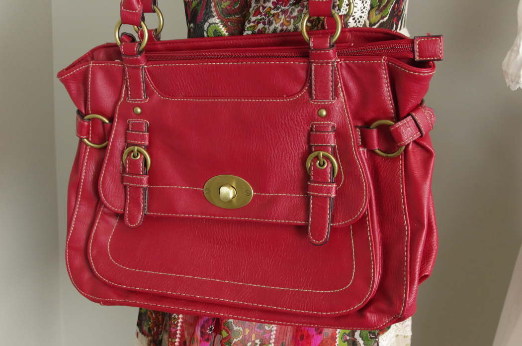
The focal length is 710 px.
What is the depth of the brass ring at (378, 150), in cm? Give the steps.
Opposite edges: (387, 119), (387, 157)
Actual size ≈ 3.6 cm
Apparent size = 157 − 119 = 38 px
Distance = focal length × actual size / apparent size = 710 × 3.6 / 38 = 67.3 cm
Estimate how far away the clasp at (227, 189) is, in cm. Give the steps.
Opposite edges: (203, 191), (252, 191)
Actual size ≈ 5.1 cm
Apparent size = 252 − 203 = 49 px
Distance = focal length × actual size / apparent size = 710 × 5.1 / 49 = 73.9 cm
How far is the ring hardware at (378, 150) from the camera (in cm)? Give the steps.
Opposite edges: (377, 120), (394, 157)
Actual size ≈ 3.9 cm
Apparent size = √((394 − 377)² + (157 − 120)²) = 41 px
Distance = focal length × actual size / apparent size = 710 × 3.9 / 41 = 67.5 cm
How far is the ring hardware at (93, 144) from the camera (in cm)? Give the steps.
Opposite edges: (96, 114), (96, 148)
Actual size ≈ 3.8 cm
Apparent size = 148 − 114 = 34 px
Distance = focal length × actual size / apparent size = 710 × 3.8 / 34 = 79.4 cm
